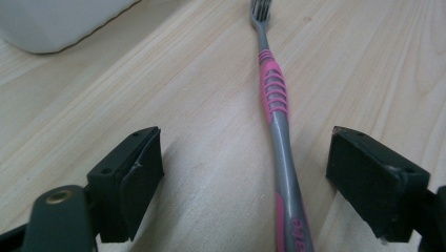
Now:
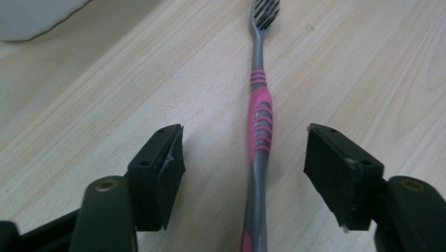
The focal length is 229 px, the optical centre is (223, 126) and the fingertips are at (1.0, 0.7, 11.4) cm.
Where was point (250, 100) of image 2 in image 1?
[259, 76]
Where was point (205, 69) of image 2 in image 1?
[215, 59]
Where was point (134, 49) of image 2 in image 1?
[150, 50]
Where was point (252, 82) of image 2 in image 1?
[260, 60]
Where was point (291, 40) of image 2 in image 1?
[292, 29]
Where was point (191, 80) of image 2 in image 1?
[203, 70]
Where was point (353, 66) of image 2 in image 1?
[357, 42]
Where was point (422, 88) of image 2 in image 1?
[430, 53]
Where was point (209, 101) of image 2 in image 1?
[218, 87]
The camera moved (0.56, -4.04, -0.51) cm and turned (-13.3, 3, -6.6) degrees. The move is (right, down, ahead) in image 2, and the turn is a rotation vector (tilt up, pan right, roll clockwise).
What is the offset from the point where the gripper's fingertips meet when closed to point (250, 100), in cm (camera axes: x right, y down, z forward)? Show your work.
Same point in image 1: (259, 76)
Lens distortion: small
Corrected for the turn = (259, 76) rotated by (13.3, -3, 6.6) degrees = (258, 21)
Shift in y = 21 − 100 = -79 px
Pixels from centre = 21 − 126 = -105 px
Depth = (focal length × move down − pixels from centre × move ahead) / shift = (229 × (-4.04) − (-105) × (-0.51)) / (-79) = (-925.16 − 53.55) / (-79) = -978.71 / (-79) = 12.4 cm
Right of the camera = (x − centre x) × depth / focal length = (250 − 223) × 12.4 / 229 = 1.5 cm
Down from the camera = (y − centre y) × depth / focal length = (100 − 126) × 12.4 / 229 = -1.4 cm
From the fingertips = (right, down, depth) − fingertips = (1.5, -1.4, 12.4) − (1.0, 0.7, 11.4) = (0.5, -2.1, 1.0) cm
Is that point where the fingertips would close? no
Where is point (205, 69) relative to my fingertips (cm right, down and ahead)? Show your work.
Same point in image 1: (215, 59)
Lens distortion: small
Corrected for the turn = (215, 59) rotated by (13.3, -3, 6.6) degrees = (213, -6)
Shift in y = -6 − 69 = -75 px
Pixels from centre = -6 − 126 = -132 px
Depth = (focal length × move down − pixels from centre × move ahead) / shift = (229 × (-4.04) − (-132) × (-0.51)) / (-75) = (-925.16 − 67.32) / (-75) = -992.48 / (-75) = 13.2 cm
Right of the camera = (x − centre x) × depth / focal length = (205 − 223) × 13.2 / 229 = -1.0 cm
Down from the camera = (y − centre y) × depth / focal length = (69 − 126) × 13.2 / 229 = -3.3 cm
From the fingertips = (right, down, depth) − fingertips = (-1.0, -3.3, 13.2) − (1.0, 0.7, 11.4) = (-2.0, -4.0, 1.8) cm
Is that point where the fingertips would close? no
